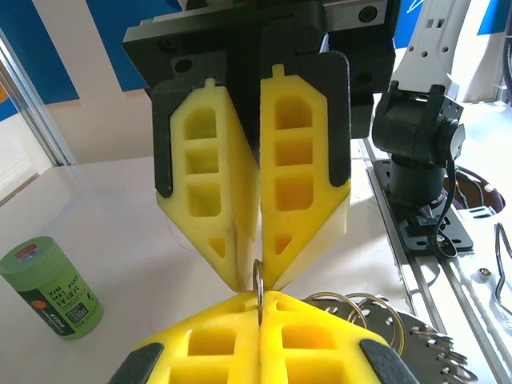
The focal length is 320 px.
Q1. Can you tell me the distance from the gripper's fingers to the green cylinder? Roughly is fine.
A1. 0.28 m

